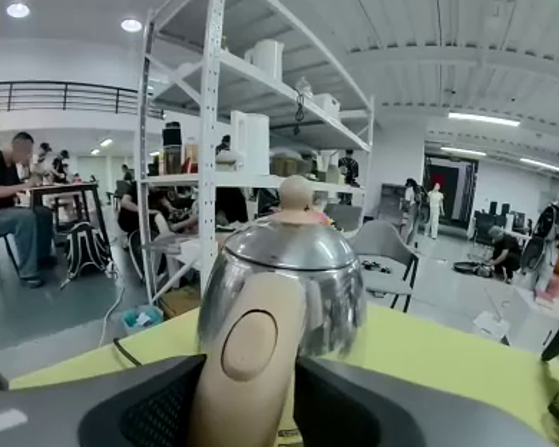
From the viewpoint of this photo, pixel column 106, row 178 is 491 cm away.
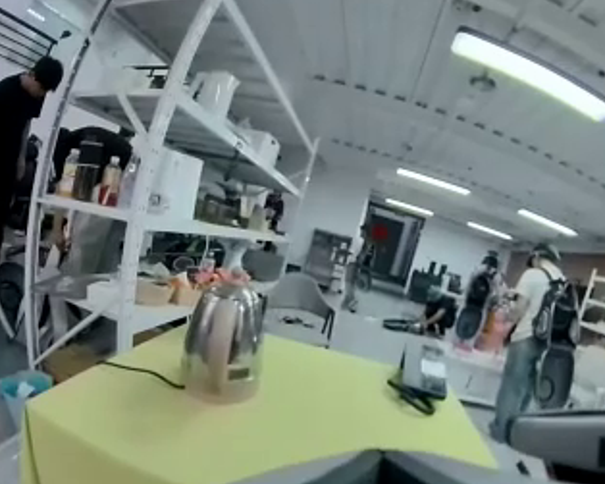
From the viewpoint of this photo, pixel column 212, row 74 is 133 cm away.
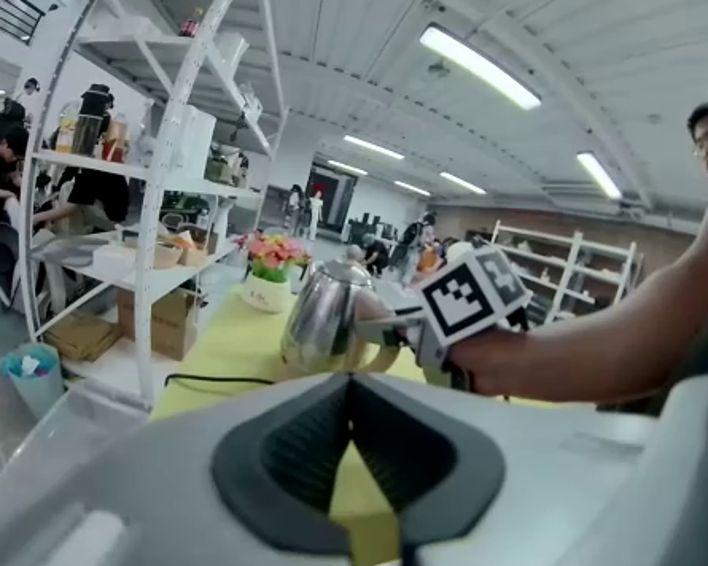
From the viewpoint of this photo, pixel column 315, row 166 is 511 cm away.
